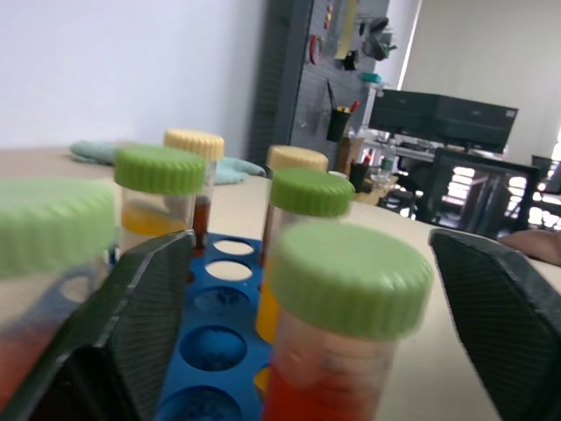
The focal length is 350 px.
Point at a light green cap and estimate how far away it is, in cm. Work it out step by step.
Position in the image: (159, 170)
Edge pixels: (116, 165), (203, 174)
Size in the image = sqrt((203 - 116)^2 + (174 - 165)^2) = 87 px
Actual size: about 3.5 cm
Distance from the camera = focal length * actual size / size in the image = 350 * 3.5 / 87 = 14.1 cm
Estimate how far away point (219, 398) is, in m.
0.131
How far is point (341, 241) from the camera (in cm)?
8.9
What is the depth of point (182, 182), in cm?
14.0
